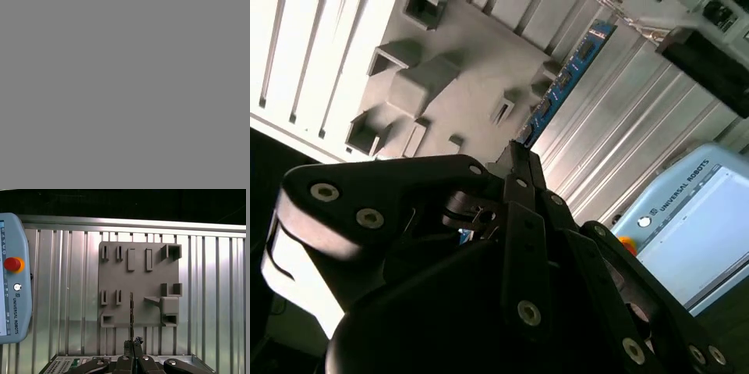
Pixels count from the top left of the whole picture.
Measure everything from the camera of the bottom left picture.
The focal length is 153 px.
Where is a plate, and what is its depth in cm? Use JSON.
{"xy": [138, 277], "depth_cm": 38.9}
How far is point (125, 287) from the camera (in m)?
0.387
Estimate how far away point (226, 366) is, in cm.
40.3
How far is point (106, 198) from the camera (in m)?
1.174
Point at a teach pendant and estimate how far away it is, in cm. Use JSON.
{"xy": [11, 277], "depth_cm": 33.6}
